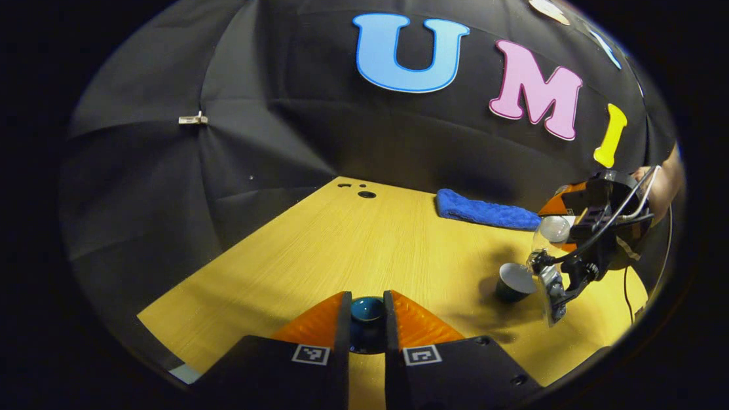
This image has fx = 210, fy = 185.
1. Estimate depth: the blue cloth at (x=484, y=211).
around 61 centimeters
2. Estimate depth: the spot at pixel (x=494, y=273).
around 32 centimeters
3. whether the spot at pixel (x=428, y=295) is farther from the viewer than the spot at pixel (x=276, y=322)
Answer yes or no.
yes
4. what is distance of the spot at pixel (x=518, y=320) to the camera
around 20 centimeters
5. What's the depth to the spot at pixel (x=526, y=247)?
around 41 centimeters
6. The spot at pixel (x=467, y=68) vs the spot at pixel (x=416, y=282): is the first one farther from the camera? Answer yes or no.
yes
